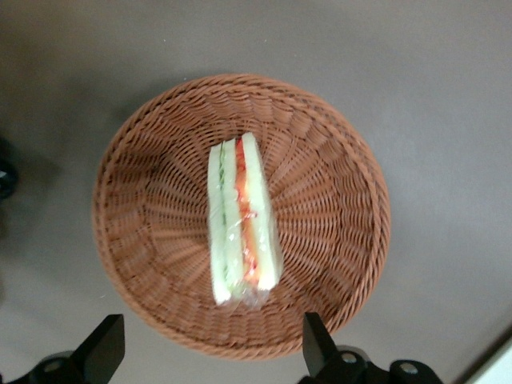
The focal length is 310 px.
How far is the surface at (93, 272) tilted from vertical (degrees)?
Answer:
90°
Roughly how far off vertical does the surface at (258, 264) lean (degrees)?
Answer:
47°
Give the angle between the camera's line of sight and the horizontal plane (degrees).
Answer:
76°
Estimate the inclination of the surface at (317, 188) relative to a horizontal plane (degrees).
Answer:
7°
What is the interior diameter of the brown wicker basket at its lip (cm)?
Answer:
27.4 cm
